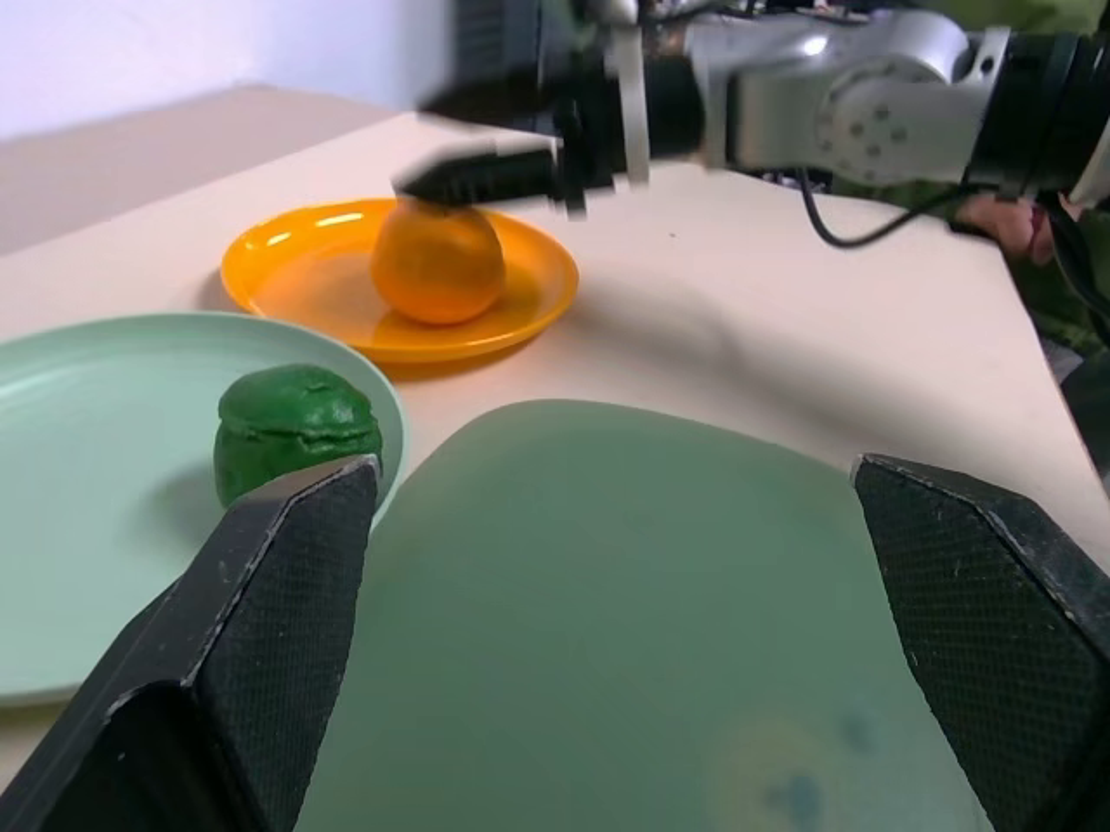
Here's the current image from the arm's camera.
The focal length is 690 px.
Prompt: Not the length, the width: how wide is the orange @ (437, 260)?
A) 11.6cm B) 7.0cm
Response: B)

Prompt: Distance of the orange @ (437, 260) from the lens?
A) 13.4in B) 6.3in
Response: A)

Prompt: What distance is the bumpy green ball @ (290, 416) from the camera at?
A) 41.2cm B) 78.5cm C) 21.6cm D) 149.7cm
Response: C)

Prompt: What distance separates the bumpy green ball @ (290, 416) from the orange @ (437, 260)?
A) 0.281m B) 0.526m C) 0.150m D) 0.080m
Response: C)

